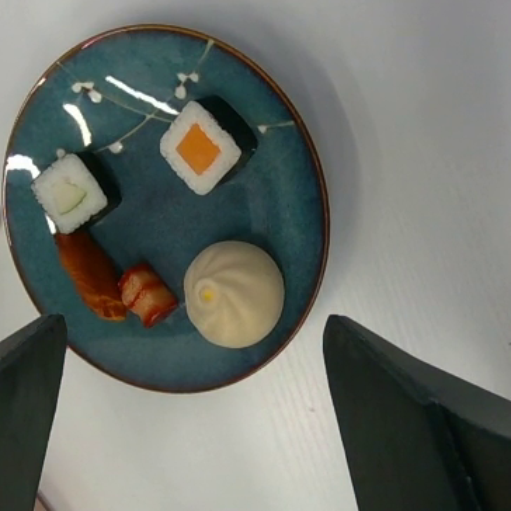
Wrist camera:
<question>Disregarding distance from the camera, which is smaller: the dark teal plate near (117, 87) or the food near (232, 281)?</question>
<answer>food</answer>
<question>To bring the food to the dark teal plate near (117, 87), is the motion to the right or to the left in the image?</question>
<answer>left</answer>
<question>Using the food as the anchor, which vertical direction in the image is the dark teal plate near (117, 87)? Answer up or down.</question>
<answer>up</answer>
